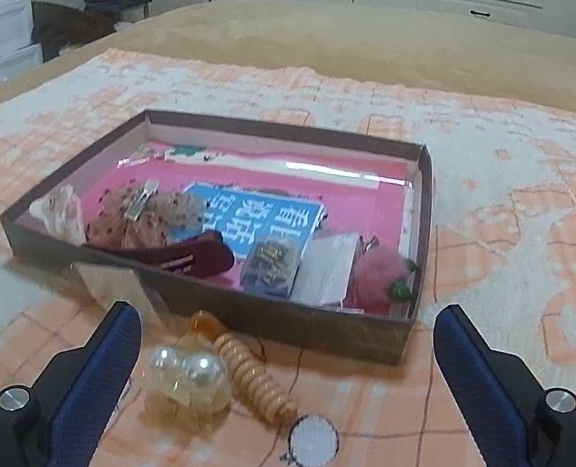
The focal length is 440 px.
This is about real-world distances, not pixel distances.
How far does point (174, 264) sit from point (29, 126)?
393 mm

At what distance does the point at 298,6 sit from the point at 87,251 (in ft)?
4.703

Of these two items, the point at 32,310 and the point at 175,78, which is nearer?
the point at 32,310

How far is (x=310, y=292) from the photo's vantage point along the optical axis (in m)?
0.275

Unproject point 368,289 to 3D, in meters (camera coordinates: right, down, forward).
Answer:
(0.048, 0.034, 0.257)

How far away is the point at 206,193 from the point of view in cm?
38.0

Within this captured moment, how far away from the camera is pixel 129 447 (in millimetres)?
189

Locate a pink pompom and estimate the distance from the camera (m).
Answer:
(379, 273), 0.258 m

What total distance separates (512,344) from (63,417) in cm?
25.0

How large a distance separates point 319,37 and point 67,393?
999 mm

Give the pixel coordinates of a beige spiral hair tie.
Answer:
[260,382]

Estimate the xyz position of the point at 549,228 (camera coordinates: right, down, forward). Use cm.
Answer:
(22.9, 0.0, 33.5)

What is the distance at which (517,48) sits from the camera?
1.020 meters

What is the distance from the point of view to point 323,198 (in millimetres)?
379

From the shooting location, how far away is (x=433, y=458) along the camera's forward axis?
0.611 ft

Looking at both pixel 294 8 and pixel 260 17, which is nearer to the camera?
pixel 260 17

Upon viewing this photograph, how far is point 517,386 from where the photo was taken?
0.256ft

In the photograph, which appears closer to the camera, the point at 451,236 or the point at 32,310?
the point at 32,310

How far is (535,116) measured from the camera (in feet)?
1.852
